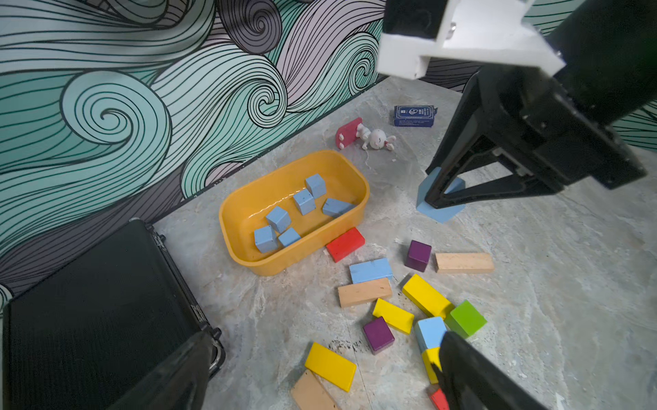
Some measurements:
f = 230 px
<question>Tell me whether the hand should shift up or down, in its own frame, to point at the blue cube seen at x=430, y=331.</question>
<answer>Down.</answer>
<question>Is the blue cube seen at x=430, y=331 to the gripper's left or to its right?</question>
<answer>Right.</answer>
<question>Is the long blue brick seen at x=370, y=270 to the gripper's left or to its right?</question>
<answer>Right.</answer>
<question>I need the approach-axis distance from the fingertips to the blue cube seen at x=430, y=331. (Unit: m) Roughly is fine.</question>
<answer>0.12 m.</answer>
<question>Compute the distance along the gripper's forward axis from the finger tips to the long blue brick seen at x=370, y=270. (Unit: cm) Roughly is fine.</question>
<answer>21 cm.</answer>
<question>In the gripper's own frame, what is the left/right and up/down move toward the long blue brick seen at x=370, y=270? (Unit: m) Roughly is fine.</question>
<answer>Right 0.07 m; down 0.15 m.</answer>
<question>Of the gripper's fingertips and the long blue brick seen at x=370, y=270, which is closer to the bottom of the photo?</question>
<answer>The gripper's fingertips.</answer>
